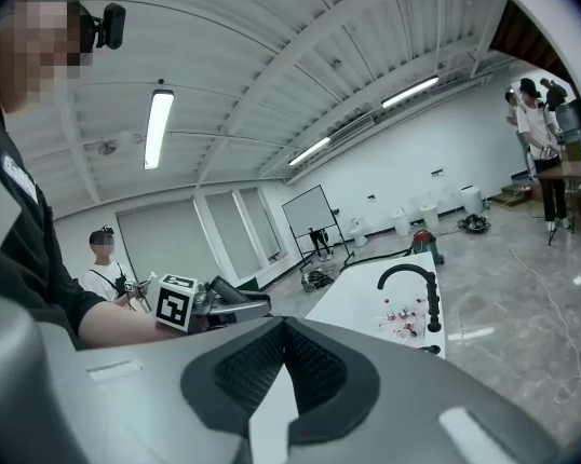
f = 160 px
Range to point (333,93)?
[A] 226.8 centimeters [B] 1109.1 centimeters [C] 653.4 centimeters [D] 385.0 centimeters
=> [A] 226.8 centimeters
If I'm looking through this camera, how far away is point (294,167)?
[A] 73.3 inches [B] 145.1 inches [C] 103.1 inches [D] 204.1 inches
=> [D] 204.1 inches
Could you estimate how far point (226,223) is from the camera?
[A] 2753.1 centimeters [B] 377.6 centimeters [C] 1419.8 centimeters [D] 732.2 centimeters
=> [B] 377.6 centimeters
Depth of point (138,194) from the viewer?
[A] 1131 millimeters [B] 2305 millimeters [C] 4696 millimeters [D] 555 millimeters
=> [B] 2305 millimeters
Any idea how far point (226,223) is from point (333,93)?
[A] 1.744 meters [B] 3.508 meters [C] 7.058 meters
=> [B] 3.508 meters
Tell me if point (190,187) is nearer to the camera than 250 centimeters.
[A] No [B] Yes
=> [A] No
